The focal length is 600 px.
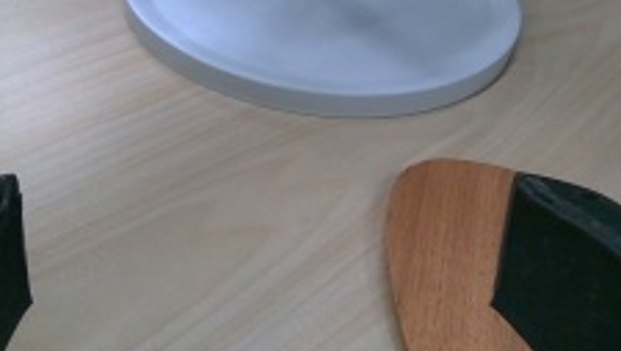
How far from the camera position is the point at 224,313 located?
0.18m

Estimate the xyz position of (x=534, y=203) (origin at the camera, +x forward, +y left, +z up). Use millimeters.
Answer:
(95, -32, -4)

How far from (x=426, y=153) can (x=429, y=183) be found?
1.14 inches

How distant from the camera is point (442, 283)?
0.20m

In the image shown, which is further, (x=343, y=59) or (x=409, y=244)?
(x=343, y=59)

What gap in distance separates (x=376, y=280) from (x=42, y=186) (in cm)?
12.2

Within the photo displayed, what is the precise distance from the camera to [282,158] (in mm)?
236

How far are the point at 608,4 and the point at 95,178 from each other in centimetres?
30.8

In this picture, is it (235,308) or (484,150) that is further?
(484,150)

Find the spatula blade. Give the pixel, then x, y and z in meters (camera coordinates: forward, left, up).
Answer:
[459, 305], at (0.193, -0.044, -0.039)

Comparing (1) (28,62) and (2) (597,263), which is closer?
(2) (597,263)

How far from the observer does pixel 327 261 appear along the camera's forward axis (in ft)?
0.67

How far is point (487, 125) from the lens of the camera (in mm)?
272

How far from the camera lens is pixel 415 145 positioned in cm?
25.5

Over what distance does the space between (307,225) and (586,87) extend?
167mm

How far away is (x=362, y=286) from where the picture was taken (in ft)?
0.66

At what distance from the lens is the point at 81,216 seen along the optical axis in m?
0.20

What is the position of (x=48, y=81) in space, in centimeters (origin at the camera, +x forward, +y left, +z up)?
(24.6, 11.4, 4.1)
